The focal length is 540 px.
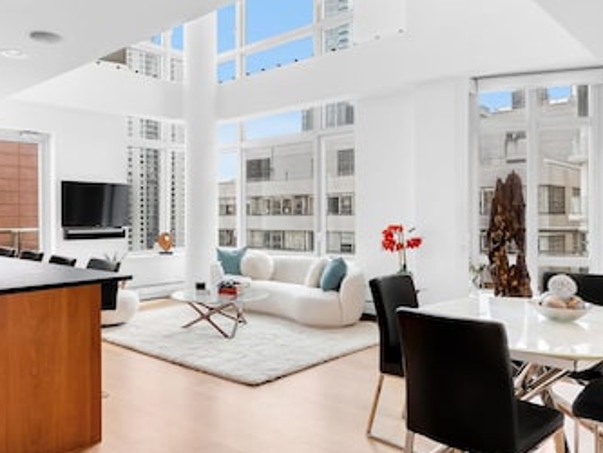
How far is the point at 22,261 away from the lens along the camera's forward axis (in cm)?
390

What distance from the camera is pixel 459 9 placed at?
5425 millimetres

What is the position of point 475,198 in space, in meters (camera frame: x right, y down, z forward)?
(1.73, -0.29, 5.70)

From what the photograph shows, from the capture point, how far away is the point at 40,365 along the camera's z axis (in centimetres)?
268

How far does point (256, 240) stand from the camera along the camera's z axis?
8158 millimetres

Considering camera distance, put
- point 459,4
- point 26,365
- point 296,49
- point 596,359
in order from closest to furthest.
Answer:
point 596,359 < point 26,365 < point 459,4 < point 296,49

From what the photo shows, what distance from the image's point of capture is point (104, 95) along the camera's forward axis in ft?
22.4

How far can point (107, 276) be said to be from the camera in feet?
9.72

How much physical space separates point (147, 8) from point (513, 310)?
2526 millimetres

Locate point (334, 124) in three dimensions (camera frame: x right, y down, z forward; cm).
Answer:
(41, -137, 730)

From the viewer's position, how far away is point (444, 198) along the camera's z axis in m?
5.65

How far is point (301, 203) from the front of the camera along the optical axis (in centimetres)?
764

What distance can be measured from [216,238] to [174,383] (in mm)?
3603

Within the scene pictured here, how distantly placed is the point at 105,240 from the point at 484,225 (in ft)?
15.5

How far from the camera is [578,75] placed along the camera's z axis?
517 cm

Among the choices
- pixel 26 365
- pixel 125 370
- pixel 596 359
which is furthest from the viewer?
pixel 125 370

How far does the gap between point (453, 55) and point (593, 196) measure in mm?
1830

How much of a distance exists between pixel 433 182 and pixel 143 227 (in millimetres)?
4277

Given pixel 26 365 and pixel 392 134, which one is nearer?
pixel 26 365

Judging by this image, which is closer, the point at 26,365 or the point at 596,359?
the point at 596,359

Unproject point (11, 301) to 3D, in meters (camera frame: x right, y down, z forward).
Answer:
(-1.42, 0.37, 2.55)

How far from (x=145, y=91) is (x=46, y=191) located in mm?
1923

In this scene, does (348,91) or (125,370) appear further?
(348,91)
